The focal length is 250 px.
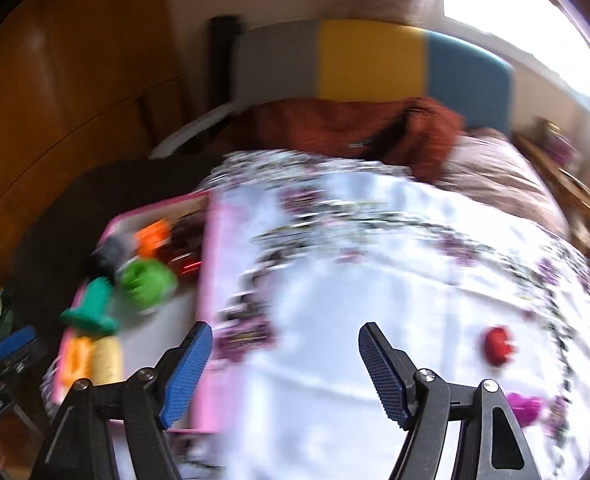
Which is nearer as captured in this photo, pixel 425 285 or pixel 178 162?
pixel 425 285

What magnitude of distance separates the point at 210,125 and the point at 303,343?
0.884 m

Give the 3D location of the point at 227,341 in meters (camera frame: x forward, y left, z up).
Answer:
(0.203, 0.062, -0.092)

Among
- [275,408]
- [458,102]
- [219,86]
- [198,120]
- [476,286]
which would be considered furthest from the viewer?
[219,86]

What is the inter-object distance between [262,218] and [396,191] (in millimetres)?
210

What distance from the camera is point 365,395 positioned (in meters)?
0.164

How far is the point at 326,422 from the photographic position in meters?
0.150

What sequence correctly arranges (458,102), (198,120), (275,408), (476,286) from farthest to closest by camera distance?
(198,120) > (458,102) > (476,286) > (275,408)

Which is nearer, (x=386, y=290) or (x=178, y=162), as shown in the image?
(x=386, y=290)

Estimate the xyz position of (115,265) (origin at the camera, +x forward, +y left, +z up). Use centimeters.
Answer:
(24.0, 22.0, -2.7)

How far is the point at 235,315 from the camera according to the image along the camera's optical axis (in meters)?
0.226

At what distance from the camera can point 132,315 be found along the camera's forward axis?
0.220 meters

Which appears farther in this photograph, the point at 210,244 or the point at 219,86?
the point at 219,86

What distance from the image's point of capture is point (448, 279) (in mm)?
241

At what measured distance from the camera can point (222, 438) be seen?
13.7cm

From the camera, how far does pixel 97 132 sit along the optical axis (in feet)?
2.375

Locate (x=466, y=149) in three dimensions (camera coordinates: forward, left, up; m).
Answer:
(0.504, -0.458, 0.252)

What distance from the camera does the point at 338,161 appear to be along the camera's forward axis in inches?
16.22

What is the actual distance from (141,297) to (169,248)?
0.073 meters

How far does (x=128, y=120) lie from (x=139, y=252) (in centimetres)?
103.9

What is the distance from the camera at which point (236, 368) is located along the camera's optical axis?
181 mm

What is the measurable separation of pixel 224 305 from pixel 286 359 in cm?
8.8

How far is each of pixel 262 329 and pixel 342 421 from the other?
0.353 ft
